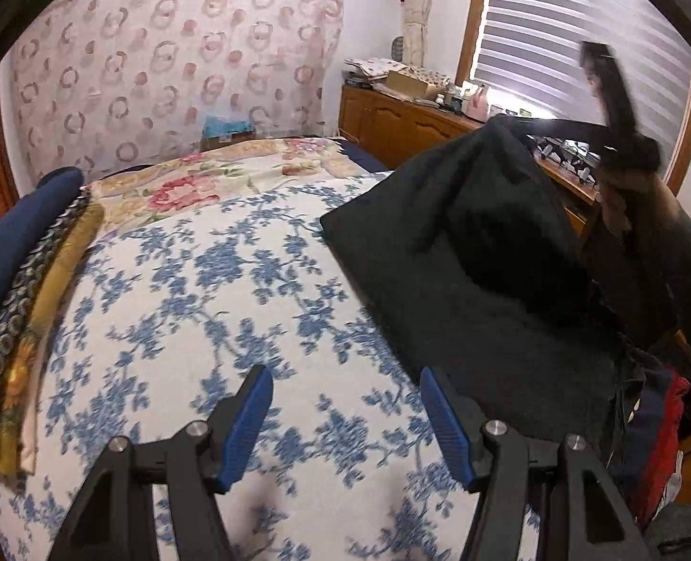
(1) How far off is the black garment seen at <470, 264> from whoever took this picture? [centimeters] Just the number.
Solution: 25.8
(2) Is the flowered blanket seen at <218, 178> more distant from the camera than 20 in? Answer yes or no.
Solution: yes
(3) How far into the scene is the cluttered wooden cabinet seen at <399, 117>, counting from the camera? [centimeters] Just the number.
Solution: 154.8
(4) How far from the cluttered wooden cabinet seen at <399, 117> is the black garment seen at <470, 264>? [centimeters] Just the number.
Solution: 163.1
